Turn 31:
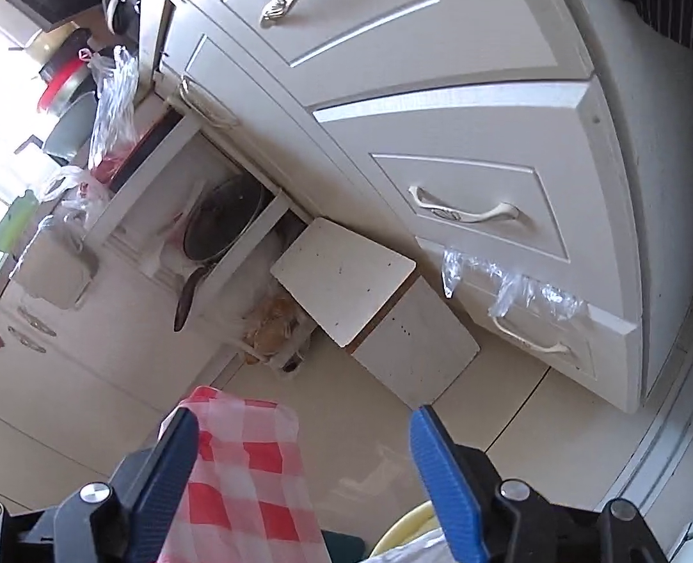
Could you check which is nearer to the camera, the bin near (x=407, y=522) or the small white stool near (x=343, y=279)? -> The bin.
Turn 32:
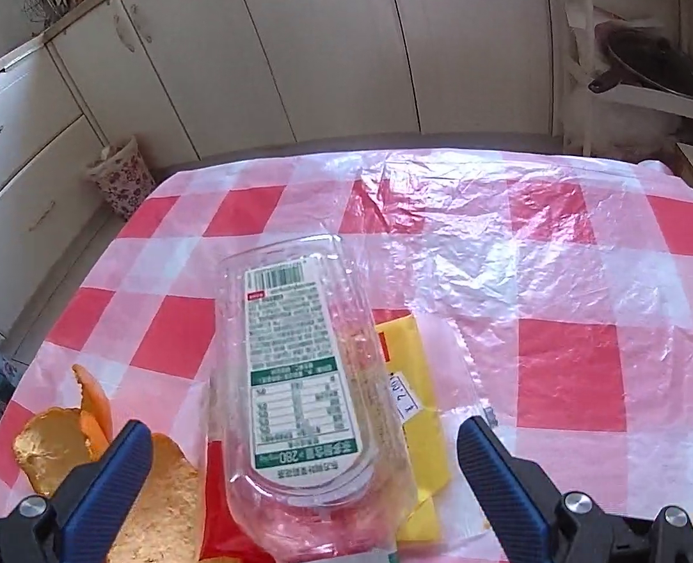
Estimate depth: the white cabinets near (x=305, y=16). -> 82.0 centimetres.
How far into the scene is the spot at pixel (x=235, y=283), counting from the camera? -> 13.5 centimetres.
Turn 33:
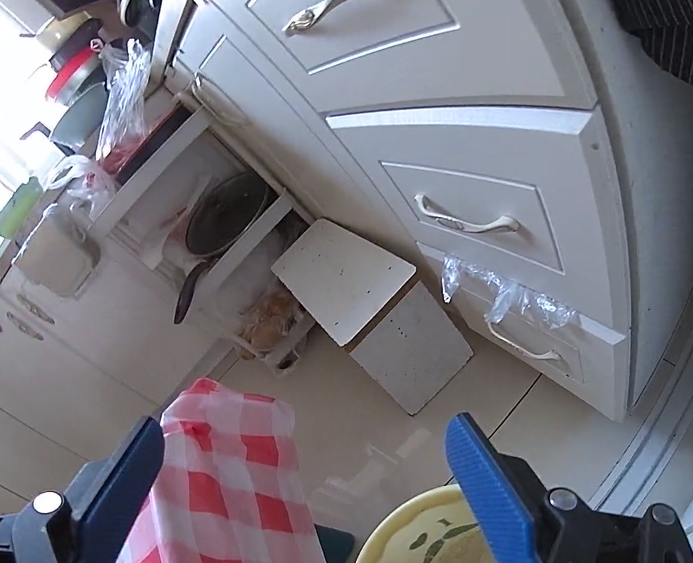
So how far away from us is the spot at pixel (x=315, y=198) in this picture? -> 79.9 centimetres.
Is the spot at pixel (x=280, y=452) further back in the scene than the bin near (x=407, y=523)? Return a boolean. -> True
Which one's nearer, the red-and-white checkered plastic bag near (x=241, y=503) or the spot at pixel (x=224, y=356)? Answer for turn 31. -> The red-and-white checkered plastic bag near (x=241, y=503).
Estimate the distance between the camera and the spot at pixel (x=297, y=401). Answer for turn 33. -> 91.5 centimetres.
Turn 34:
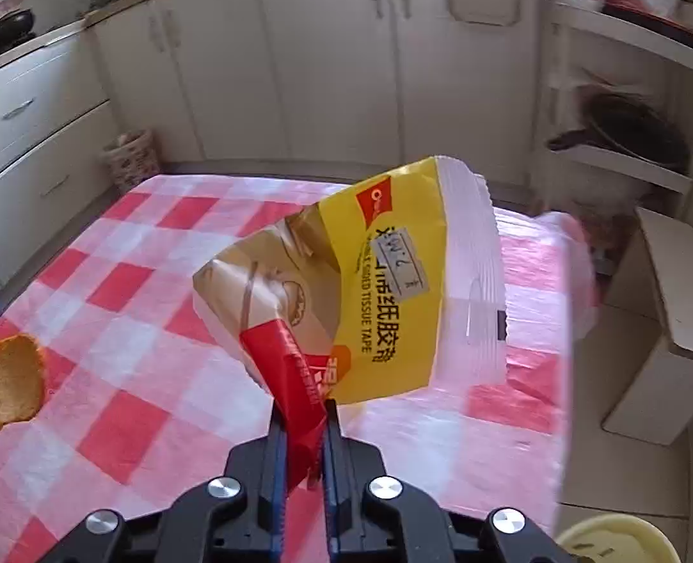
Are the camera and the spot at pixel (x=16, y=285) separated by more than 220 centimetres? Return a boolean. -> False
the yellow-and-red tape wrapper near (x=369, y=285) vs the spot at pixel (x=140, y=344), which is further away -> The spot at pixel (x=140, y=344).
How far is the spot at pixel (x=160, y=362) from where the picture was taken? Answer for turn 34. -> 24.5 centimetres.
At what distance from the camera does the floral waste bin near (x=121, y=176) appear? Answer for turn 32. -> 110.5 centimetres.
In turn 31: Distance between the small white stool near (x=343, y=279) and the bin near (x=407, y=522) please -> 40.9 centimetres.
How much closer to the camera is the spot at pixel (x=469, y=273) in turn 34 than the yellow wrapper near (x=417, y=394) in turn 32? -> 3.8 centimetres.
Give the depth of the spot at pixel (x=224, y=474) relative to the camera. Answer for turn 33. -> 43.8 centimetres.
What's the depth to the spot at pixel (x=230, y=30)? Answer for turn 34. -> 96.6 centimetres.
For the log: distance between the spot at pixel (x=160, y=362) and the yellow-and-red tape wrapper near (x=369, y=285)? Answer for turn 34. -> 20.1 centimetres.
